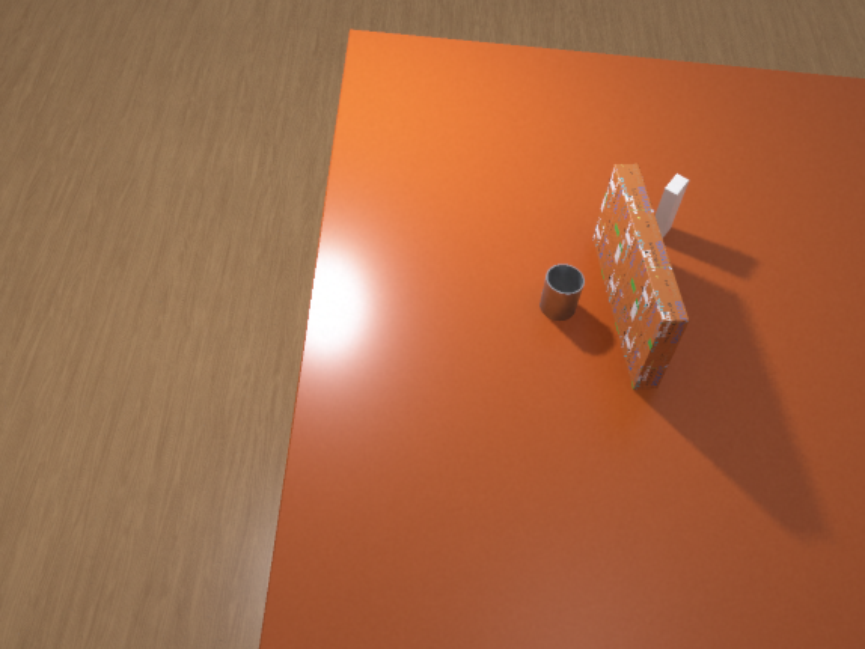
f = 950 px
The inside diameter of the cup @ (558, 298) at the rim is 4.3 cm.
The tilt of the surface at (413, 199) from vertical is 90 degrees.
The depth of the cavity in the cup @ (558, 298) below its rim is 5.0 cm.
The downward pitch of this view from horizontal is 53 degrees.
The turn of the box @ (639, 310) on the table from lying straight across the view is 84 degrees.
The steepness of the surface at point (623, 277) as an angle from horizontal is 90 degrees.
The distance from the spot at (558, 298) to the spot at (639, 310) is 10.2 cm.
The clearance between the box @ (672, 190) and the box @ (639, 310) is 4.5 cm.
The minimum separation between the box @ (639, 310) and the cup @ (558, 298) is 4.4 cm.
